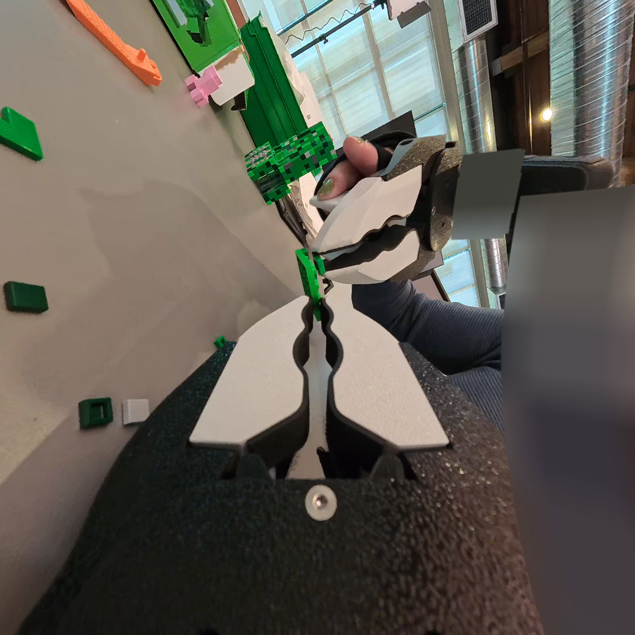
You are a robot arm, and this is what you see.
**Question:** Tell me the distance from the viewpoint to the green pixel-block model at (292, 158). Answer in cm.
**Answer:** 44.0cm, roughly.

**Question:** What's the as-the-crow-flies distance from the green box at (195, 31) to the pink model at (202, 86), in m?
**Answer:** Close to 0.087m.

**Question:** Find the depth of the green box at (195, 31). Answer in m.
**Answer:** I'd say 0.330m.

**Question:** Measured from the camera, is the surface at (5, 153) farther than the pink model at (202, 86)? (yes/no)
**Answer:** no

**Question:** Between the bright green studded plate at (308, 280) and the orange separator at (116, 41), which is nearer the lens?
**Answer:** The bright green studded plate sits closer.

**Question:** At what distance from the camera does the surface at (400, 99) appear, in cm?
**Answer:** The camera is 360.4cm from the surface at (400, 99).

